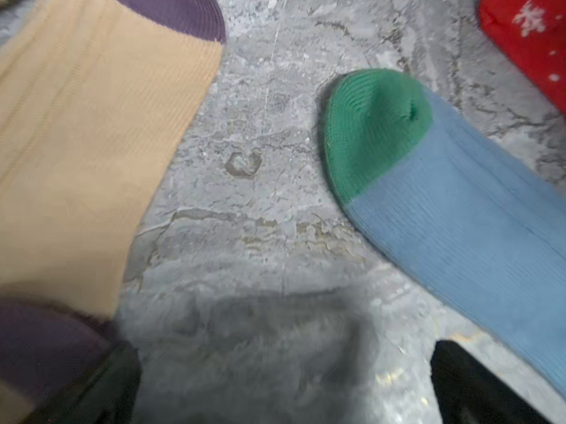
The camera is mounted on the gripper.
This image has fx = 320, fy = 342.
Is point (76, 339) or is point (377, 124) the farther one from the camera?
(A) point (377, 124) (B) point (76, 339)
A
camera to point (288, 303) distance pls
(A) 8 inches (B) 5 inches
B
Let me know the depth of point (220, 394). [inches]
4 inches
